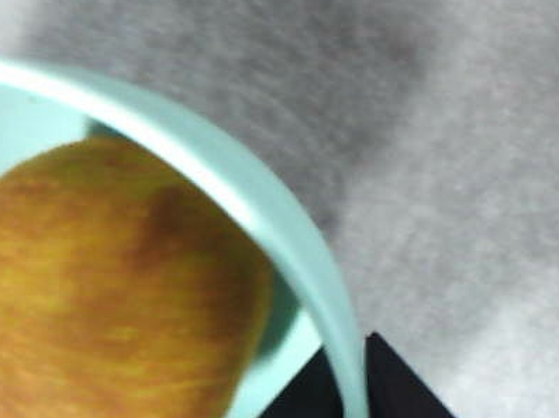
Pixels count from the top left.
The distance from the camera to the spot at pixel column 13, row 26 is 141 millimetres.
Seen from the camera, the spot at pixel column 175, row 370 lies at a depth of 108 millimetres.
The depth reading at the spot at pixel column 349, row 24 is 122 millimetres.
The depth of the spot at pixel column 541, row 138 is 120 millimetres.
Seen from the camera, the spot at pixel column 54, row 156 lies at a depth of 119 millimetres.
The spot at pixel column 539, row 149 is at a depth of 120 millimetres.
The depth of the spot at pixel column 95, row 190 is 113 millimetres.
